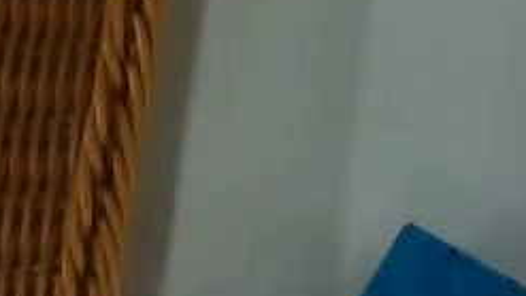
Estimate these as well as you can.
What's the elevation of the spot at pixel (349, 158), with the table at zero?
~0.000 meters.
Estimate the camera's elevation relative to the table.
~0.369 meters.
